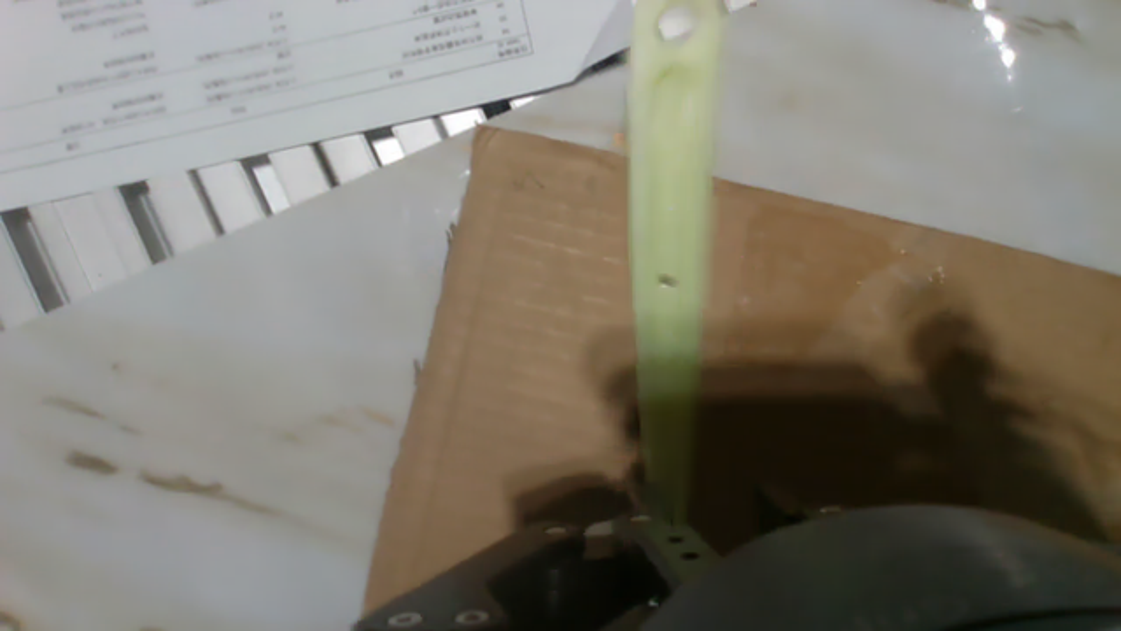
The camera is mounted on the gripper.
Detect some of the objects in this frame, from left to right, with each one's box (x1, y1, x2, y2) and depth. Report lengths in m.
white printed paper: [0, 0, 617, 210]; 0.297 m
brown cardboard sheet: [368, 128, 1121, 606]; 0.293 m

